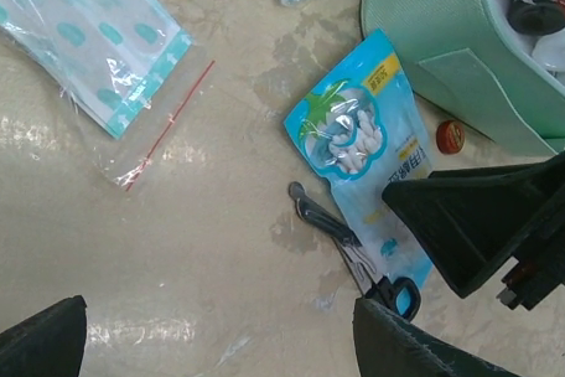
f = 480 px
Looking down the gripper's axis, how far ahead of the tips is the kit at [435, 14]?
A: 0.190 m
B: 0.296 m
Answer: A
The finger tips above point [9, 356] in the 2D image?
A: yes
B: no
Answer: A
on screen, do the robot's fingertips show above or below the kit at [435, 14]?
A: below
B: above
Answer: A
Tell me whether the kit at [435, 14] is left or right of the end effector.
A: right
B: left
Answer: A
